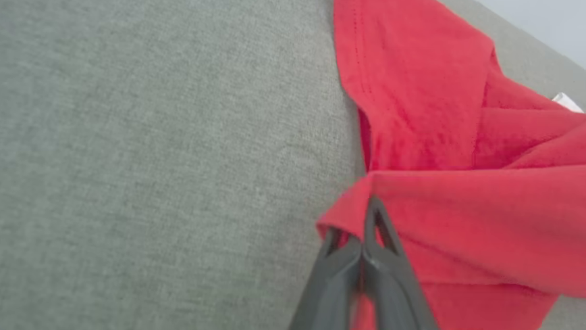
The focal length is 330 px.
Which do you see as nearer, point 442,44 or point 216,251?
point 216,251

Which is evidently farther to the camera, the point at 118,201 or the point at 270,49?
the point at 270,49

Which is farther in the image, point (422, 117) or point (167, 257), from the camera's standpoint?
point (422, 117)

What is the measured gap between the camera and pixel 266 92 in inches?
6.72

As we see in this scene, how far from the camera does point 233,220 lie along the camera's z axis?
140 millimetres

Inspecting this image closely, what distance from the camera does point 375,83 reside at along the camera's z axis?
193 mm

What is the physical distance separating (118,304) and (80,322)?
0.012 meters

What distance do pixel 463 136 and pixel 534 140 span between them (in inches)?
1.87

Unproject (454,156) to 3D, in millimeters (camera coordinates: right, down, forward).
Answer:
(90, -5, 174)

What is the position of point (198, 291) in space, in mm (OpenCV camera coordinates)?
(-36, 48, 127)

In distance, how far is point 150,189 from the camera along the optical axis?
13.7cm

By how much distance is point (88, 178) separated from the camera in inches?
5.25

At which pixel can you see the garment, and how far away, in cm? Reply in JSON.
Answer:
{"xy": [523, 208], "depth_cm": 13.8}

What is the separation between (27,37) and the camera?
15.1 centimetres

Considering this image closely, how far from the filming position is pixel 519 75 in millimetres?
268

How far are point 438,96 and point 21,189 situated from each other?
19.6cm

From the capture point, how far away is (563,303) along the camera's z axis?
0.171 m

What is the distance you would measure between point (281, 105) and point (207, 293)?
0.093 meters
